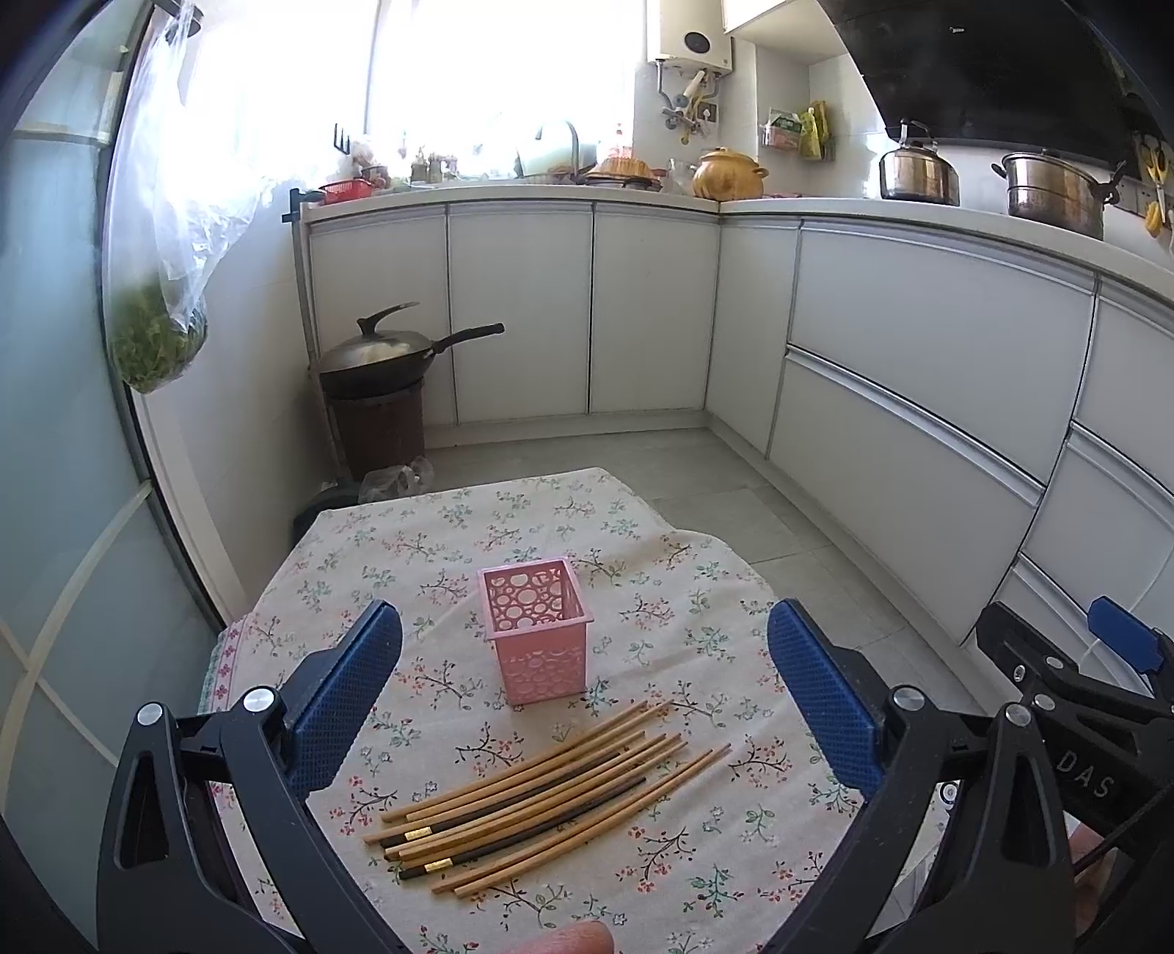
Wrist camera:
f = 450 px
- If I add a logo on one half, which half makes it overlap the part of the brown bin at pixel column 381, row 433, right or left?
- left
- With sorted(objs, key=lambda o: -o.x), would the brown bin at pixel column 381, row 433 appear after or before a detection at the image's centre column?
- after
